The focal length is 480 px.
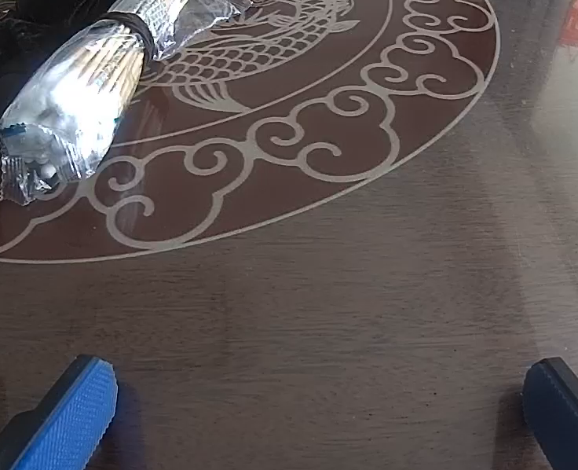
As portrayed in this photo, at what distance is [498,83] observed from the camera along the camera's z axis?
0.192 m

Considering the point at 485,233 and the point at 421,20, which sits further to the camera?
the point at 421,20

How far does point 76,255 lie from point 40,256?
1.4cm

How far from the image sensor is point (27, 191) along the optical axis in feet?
0.516

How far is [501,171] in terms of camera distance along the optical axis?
16.1 centimetres

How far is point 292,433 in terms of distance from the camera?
114mm

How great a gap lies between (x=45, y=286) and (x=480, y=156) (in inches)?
6.18

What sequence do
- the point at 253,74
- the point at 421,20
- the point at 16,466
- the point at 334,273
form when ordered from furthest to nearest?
1. the point at 421,20
2. the point at 253,74
3. the point at 334,273
4. the point at 16,466

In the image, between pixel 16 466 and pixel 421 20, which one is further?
pixel 421 20

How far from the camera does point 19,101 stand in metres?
0.141

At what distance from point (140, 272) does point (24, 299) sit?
0.136 ft

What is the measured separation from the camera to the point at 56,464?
0.081 meters

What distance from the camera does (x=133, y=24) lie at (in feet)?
0.584

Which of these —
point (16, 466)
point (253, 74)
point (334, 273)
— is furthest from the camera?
point (253, 74)

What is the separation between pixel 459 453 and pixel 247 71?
0.167 metres

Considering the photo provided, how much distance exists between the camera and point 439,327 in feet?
0.422

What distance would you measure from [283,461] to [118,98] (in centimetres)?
12.8

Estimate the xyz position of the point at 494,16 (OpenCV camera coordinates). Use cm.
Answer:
(11.1, -11.9, 22.8)

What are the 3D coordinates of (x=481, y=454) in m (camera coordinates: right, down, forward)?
(0.048, 0.056, 0.107)

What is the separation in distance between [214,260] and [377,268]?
49 millimetres

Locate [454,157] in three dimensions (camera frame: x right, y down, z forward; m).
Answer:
(0.059, -0.028, 0.166)

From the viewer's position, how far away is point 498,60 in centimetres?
20.2

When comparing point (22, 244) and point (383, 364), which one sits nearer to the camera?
point (383, 364)
